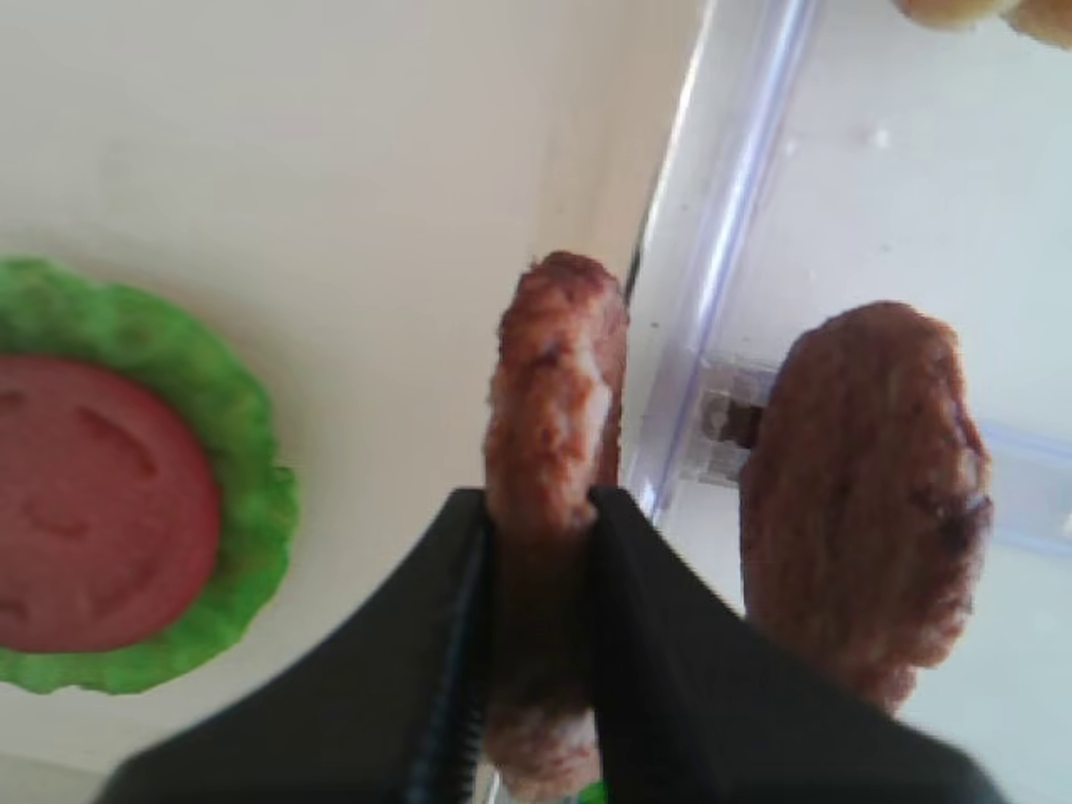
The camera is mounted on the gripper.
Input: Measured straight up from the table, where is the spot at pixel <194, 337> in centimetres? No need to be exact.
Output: Approx. 2 cm
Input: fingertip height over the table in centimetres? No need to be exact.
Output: Approx. 11 cm
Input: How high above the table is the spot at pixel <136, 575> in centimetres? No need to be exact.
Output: Approx. 3 cm
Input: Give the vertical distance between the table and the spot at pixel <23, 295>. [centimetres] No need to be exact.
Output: Approx. 2 cm
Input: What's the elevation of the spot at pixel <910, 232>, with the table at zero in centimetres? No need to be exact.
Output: Approx. 0 cm
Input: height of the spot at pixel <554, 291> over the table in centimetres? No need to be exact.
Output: Approx. 11 cm
